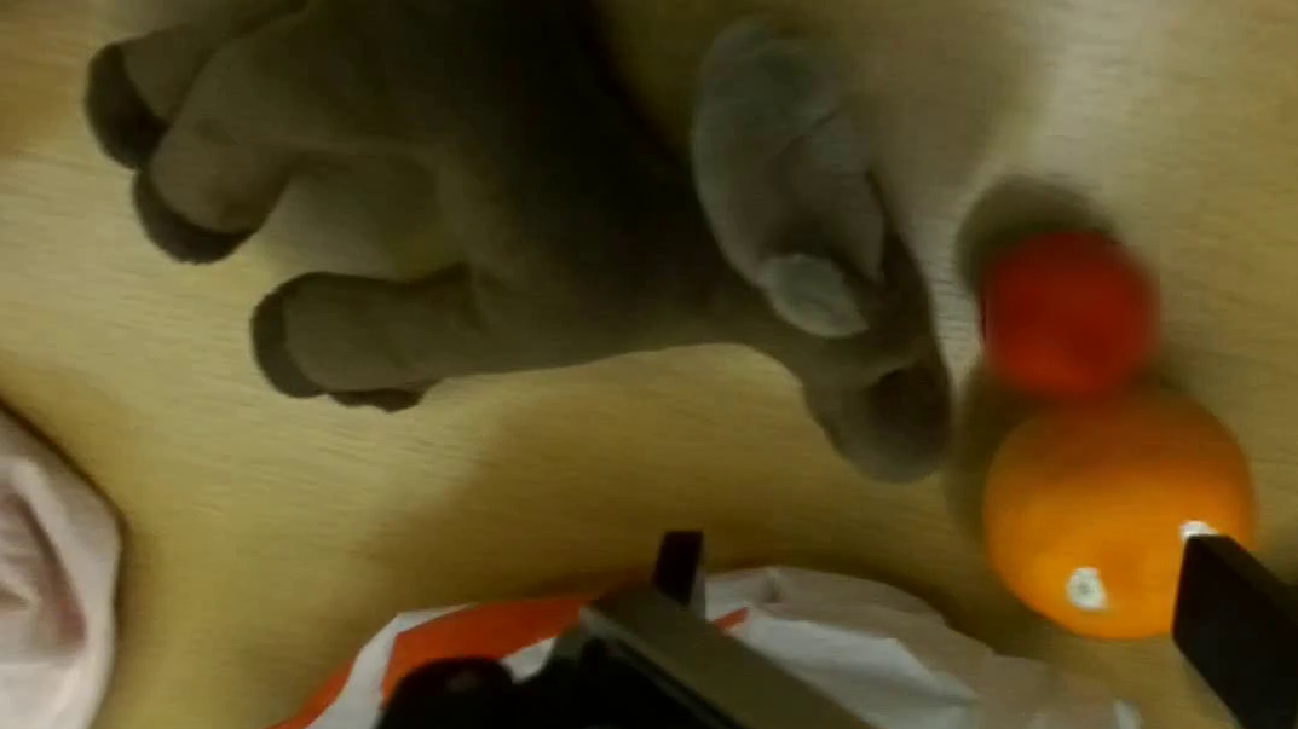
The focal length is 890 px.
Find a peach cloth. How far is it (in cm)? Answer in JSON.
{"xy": [47, 605], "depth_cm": 31.8}
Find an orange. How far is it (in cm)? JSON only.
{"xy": [1112, 514], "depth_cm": 23.5}
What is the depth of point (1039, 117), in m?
0.232
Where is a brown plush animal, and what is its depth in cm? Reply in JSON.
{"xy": [543, 242], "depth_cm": 20.2}
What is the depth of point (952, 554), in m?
0.317
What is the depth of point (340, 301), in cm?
23.2
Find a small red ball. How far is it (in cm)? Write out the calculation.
Pixel: (1069, 317)
Edge pixels: (983, 322), (1156, 307)
Size in the image = sqrt((1156 - 983)^2 + (322 - 307)^2) = 174 px
Actual size: about 4.4 cm
Distance from the camera = focal length * actual size / size in the image = 890 * 4.4 / 174 = 22.5 cm
